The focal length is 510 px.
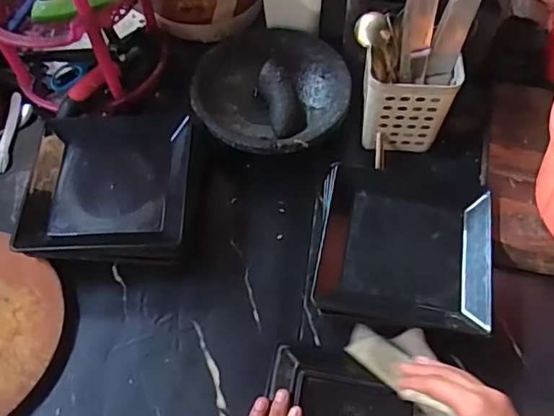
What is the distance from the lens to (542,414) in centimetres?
53.9

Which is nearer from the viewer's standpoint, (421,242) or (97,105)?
(421,242)

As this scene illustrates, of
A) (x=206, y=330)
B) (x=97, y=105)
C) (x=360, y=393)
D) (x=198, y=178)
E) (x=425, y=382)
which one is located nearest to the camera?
(x=425, y=382)

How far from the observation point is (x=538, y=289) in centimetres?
60.9

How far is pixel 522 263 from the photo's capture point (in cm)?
61.0

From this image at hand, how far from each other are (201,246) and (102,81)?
0.929ft

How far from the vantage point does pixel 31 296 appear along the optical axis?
59.4 centimetres

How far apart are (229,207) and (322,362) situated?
0.239 meters

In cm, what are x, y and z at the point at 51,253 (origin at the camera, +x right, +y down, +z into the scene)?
(-26.3, 5.3, 59.2)

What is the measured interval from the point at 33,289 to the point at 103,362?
0.402ft

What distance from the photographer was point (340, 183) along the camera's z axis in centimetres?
65.3

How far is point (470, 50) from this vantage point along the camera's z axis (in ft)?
2.396

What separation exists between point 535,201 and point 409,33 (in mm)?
260

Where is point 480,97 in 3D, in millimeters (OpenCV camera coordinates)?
(293, -159, 729)

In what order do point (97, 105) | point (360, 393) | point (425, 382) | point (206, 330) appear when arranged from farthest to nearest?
point (97, 105), point (206, 330), point (360, 393), point (425, 382)

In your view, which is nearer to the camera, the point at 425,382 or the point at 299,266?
the point at 425,382

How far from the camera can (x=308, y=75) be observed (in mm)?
747

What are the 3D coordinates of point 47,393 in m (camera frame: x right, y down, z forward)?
(-0.249, 0.200, 0.549)

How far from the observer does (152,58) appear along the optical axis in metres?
0.838

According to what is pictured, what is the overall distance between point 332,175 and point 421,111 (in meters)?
0.137

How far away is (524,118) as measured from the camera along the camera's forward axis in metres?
0.693

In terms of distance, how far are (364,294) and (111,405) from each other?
11.95 inches

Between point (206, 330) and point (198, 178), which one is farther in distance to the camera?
point (198, 178)
